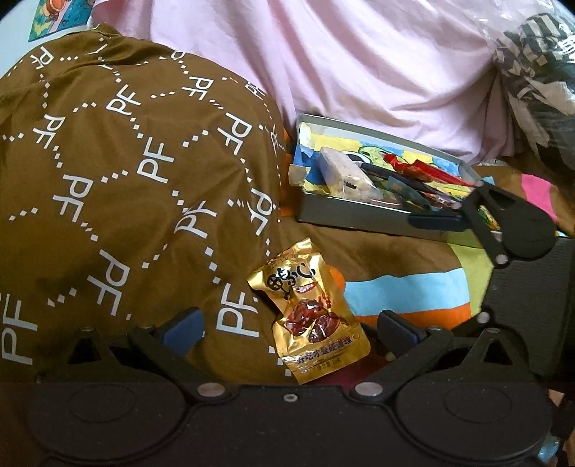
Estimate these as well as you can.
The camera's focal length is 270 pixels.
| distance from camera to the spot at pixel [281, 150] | 0.291 metres |
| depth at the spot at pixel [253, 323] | 0.158 metres |
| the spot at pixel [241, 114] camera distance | 0.214 metres |
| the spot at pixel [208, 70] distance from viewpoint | 0.223 metres |
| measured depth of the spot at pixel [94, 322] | 0.115 metres |
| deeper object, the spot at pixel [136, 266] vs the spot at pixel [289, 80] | The spot at pixel [289, 80] |
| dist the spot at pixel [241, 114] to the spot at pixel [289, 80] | 0.226 metres |
